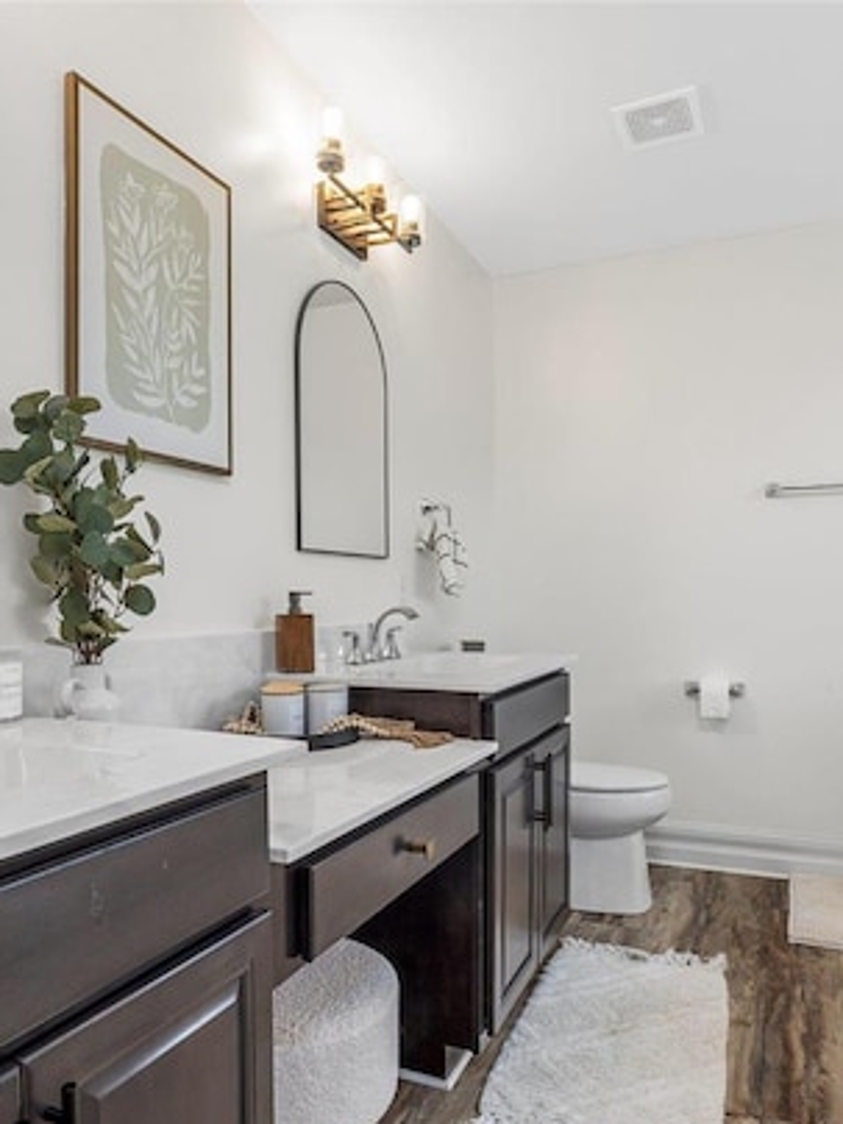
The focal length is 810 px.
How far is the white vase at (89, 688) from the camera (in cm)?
129.8
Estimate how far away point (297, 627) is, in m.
1.834
